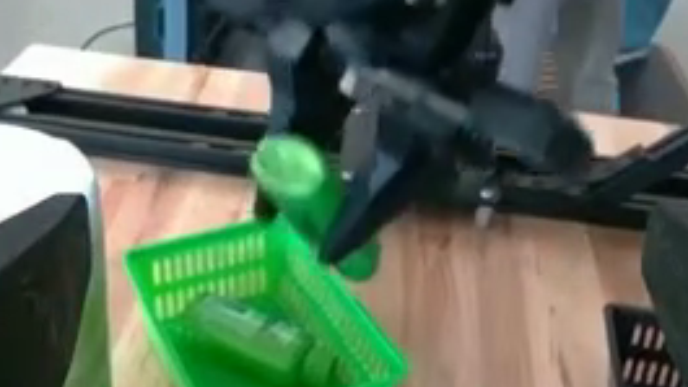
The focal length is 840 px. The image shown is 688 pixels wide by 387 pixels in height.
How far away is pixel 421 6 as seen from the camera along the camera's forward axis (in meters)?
0.329

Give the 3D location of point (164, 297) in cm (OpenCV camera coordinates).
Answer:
(-11.4, 6.5, 53.7)

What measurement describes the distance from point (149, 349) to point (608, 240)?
1.194 feet

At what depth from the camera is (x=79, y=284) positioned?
0.340 ft

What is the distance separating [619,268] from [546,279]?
0.062 m

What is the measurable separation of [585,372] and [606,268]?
0.117 meters

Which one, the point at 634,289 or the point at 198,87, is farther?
the point at 198,87

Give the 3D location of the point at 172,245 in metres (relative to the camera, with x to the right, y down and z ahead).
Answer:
(-0.108, 0.032, 0.531)

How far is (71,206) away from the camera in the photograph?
0.102m

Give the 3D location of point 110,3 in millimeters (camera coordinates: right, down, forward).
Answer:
(-926, -749, 3227)

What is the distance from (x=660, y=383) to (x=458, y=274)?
15.3 centimetres

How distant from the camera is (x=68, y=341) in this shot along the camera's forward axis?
99mm

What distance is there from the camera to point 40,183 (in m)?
0.296

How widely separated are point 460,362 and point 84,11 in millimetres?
2902

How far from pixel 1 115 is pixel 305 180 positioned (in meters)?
0.457

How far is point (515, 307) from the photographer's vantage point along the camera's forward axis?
601mm

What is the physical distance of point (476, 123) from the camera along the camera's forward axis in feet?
1.051

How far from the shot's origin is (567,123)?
0.312 m

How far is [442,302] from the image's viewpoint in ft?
1.966
